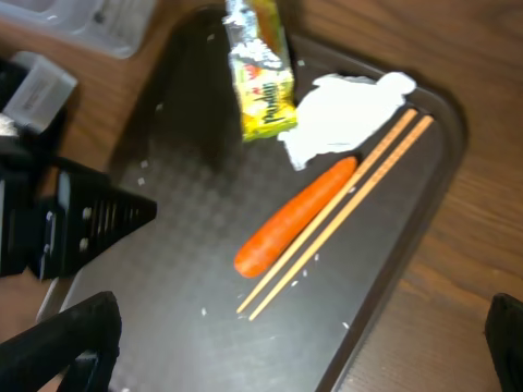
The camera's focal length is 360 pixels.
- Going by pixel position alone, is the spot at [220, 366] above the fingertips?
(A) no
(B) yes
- (A)
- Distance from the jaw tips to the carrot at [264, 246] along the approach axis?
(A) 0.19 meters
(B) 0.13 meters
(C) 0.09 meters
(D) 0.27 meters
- (A)
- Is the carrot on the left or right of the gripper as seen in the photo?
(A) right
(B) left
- (B)
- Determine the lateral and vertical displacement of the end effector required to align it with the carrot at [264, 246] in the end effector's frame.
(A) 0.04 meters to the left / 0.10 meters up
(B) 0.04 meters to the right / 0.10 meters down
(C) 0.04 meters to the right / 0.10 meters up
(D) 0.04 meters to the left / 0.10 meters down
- (D)
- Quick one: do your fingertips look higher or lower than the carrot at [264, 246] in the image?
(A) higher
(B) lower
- (B)
